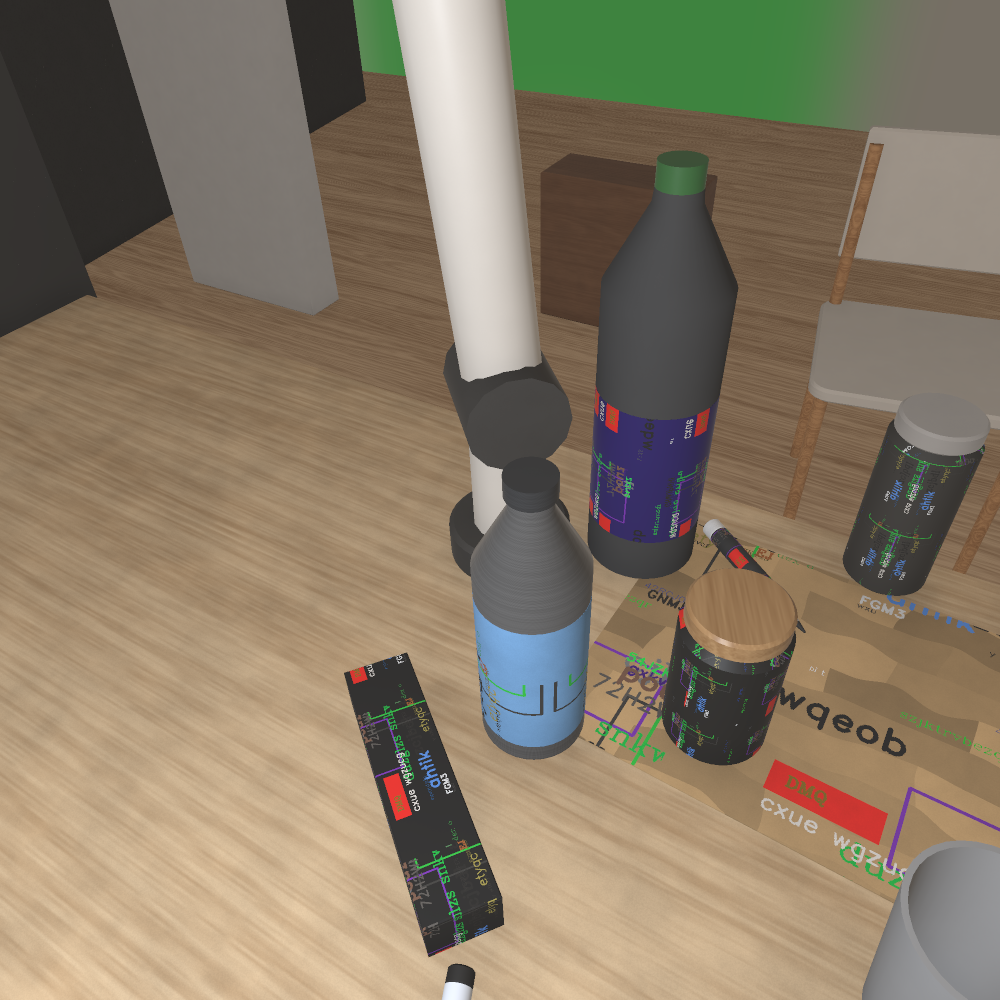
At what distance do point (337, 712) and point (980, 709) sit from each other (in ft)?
1.436

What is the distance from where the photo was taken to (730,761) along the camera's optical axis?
505mm

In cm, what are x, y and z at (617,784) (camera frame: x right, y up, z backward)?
(7.5, -18.1, -50.8)

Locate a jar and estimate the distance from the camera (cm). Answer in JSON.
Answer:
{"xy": [728, 664], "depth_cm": 44.9}

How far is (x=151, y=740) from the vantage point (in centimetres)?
54.4

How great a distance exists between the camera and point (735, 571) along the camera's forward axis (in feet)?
1.572

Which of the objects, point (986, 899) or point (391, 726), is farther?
point (391, 726)

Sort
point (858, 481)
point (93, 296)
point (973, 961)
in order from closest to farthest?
point (973, 961) < point (93, 296) < point (858, 481)

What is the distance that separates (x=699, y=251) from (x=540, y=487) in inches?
7.56

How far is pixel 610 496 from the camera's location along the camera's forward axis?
1.975ft

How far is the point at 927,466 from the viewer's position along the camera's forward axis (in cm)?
53.3

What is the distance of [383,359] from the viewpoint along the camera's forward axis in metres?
2.660

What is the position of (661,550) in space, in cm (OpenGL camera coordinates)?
(12.5, -3.9, -62.1)

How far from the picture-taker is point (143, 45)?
256.3 cm

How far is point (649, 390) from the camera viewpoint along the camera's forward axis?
1.727ft

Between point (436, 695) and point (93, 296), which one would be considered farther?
point (93, 296)

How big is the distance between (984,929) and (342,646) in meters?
0.423

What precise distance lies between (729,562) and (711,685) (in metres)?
0.208
